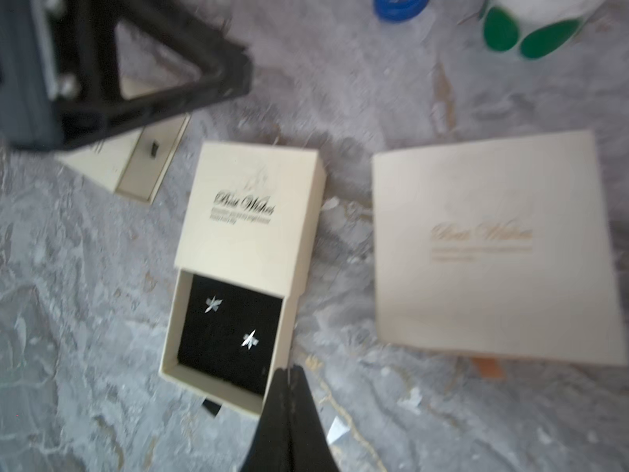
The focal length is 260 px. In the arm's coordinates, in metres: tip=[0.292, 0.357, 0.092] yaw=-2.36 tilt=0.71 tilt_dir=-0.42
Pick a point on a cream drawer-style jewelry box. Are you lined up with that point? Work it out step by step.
Cream drawer-style jewelry box: at (254, 203)
Where the gripper would land if it went straight down: (329, 342)
Error right in the picture ~ -0.037 m
Error up in the picture ~ 0.078 m
Picture right, in the arm's axes = (cos(yaw), sin(yaw)) = (cos(-2.36), sin(-2.36)) = (-0.710, -0.704)
Picture up, in the arm's axes = (-sin(yaw), cos(yaw)) = (0.704, -0.710)
Move = error right * picture right + error up * picture up = -0.037 * (-0.710, -0.704) + 0.078 * (0.704, -0.710) = (0.081, -0.029) m
Target = tip + move = (0.292, 0.357) + (0.081, -0.029) = (0.373, 0.328) m
Length of the move = sqrt(0.081**2 + (-0.029)**2) = 0.086 m
Lined up (within 0.02 m)? 0.086 >= 0.02, so no
